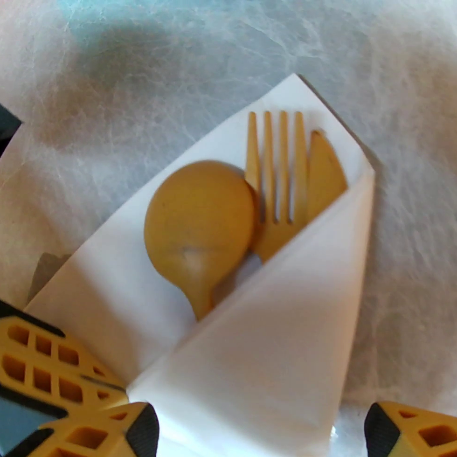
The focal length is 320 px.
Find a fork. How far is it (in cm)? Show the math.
Pixel: (275, 229)
Edges: (252, 187), (307, 187)
Apparent size = 307 - 252 = 55 px
Physical size: about 1.9 cm
Distance = focal length * physical size / apparent size = 320 * 1.9 / 55 = 11.1 cm
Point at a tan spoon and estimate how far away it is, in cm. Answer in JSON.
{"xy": [198, 227], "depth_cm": 10.0}
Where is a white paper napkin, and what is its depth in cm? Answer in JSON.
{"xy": [245, 397], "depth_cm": 10.3}
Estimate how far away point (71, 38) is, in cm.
12.1
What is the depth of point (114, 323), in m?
0.119
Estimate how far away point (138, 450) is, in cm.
7.2
